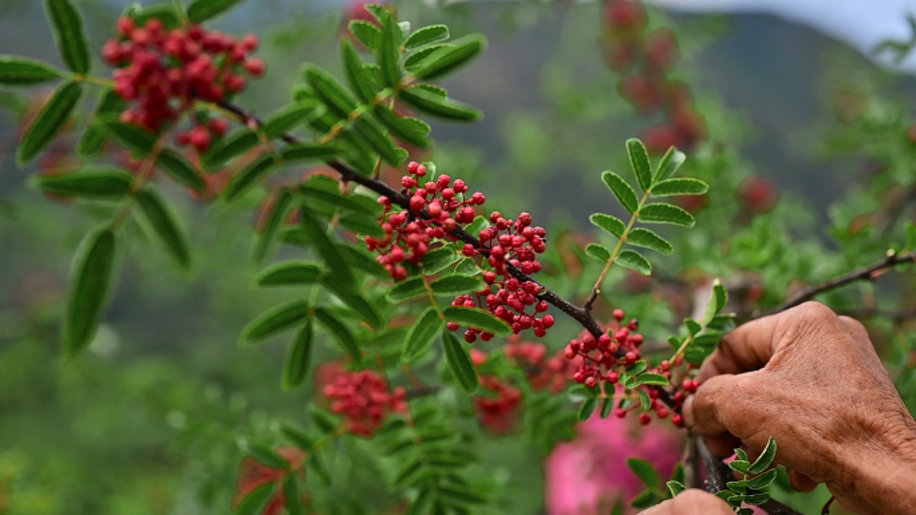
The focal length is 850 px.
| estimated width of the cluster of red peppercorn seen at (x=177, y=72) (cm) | 5 |
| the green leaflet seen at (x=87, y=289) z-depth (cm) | 27 |
